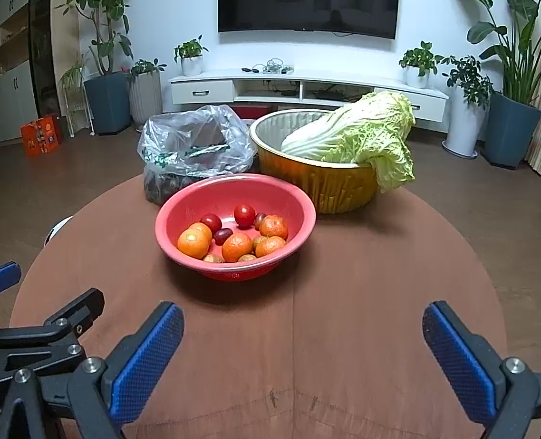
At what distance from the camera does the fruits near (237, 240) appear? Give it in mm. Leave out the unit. 345
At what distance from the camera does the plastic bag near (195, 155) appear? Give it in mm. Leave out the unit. 417
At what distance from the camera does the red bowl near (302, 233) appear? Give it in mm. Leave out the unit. 319
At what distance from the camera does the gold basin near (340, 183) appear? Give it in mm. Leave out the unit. 405
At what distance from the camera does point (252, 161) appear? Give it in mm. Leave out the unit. 471
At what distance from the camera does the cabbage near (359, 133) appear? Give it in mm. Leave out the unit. 360
